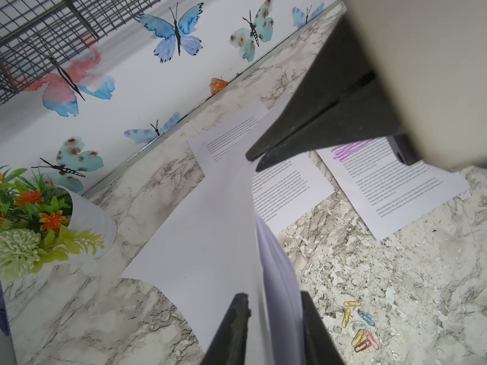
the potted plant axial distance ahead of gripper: 195 mm
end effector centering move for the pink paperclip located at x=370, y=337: right by 165 mm / down by 259 mm
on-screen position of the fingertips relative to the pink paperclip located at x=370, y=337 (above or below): above
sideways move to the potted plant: left by 346 mm
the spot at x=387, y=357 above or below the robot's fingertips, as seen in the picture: below
